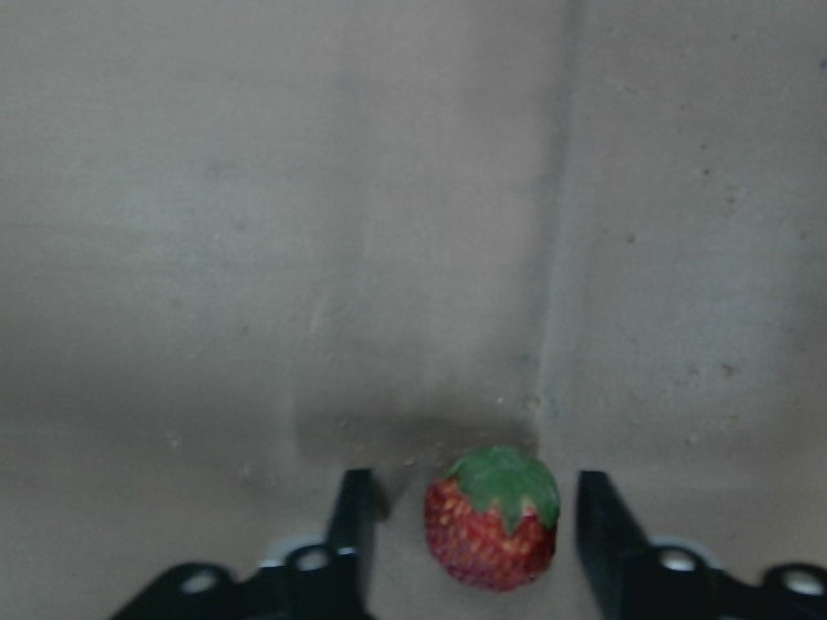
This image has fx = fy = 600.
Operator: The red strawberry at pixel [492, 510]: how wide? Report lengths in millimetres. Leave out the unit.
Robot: 28
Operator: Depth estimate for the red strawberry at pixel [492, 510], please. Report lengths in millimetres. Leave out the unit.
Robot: 120
